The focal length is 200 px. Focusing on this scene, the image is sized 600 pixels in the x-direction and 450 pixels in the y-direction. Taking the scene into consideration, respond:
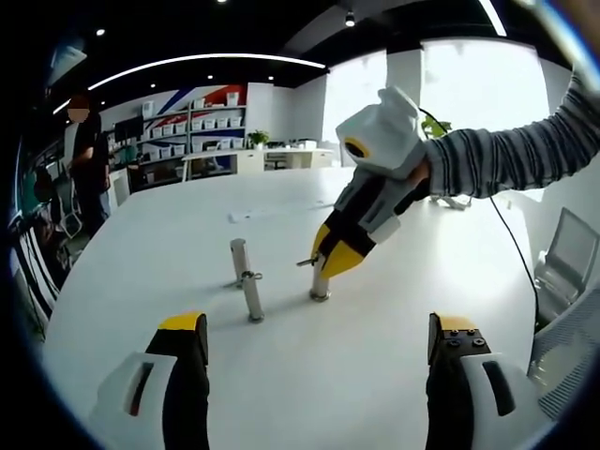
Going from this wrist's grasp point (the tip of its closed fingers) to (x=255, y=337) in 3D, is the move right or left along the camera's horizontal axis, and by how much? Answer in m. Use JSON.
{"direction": "left", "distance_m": 0.063}

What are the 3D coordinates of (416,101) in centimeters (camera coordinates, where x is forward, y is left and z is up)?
(201.6, -140.8, 173.9)

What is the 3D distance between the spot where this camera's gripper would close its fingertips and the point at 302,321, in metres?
0.10

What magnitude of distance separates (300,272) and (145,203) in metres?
0.66

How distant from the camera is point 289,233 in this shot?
0.39 m

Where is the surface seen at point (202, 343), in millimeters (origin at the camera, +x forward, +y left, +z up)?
(77, 56, -58)

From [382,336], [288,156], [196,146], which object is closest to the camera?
[382,336]

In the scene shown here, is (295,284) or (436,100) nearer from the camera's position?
(295,284)

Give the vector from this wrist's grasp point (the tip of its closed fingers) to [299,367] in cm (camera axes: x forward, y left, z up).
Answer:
(3.7, 1.6, -6.9)

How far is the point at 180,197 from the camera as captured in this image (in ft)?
1.96

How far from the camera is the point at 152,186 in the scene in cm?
380.0

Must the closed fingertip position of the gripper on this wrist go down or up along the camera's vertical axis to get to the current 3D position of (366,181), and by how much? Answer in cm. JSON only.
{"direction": "up", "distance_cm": 11.2}

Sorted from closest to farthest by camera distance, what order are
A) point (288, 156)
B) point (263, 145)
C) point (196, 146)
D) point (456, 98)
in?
point (456, 98), point (263, 145), point (288, 156), point (196, 146)

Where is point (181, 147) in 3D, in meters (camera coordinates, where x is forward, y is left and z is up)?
(3.929, 3.349, 2.088)

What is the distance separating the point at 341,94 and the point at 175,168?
435.3 cm

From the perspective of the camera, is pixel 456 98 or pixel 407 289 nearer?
pixel 407 289

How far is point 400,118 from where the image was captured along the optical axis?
13.7 centimetres

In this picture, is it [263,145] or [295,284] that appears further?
[263,145]

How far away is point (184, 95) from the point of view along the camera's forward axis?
11.805 ft

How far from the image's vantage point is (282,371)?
5.76 inches

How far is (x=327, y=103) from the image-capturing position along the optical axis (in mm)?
3921

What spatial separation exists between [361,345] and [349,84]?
14.413 ft

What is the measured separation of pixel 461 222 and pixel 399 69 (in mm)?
2890

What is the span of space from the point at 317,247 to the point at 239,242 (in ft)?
0.30

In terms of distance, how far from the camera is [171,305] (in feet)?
0.64

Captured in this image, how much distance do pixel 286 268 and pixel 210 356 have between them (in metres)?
0.17

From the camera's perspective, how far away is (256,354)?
16.0 cm
